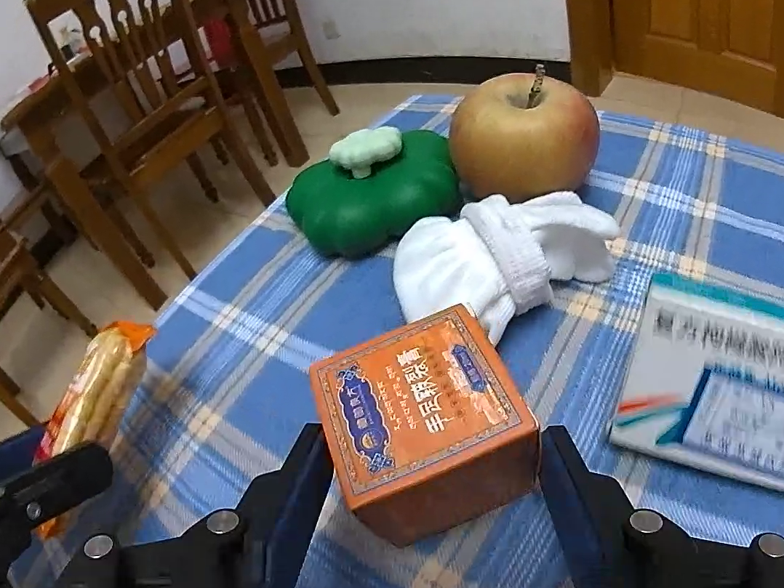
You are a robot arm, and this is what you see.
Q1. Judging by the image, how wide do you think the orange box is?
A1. About 4.6 cm

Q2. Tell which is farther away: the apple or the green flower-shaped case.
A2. The green flower-shaped case

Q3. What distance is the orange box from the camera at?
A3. About 10.1 cm

